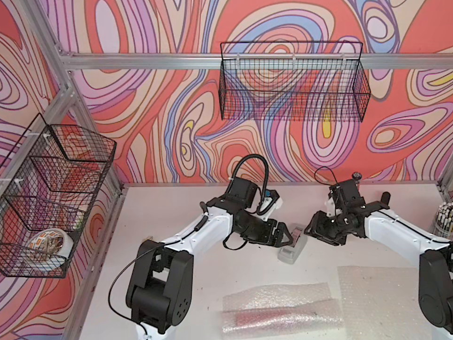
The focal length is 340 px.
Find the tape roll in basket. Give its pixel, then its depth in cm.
(58, 241), 72.7 cm
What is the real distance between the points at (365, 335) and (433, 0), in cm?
83.9
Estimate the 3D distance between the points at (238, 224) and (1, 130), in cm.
53.9
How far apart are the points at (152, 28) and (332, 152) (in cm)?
65.1
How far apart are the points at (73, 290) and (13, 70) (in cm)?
58.6
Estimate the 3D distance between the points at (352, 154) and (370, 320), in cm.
55.8
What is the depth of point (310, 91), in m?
1.021
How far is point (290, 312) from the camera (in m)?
0.865
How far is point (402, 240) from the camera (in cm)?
62.6
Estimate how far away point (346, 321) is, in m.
0.906
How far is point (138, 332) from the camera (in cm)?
58.5
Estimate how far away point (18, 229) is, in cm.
73.7
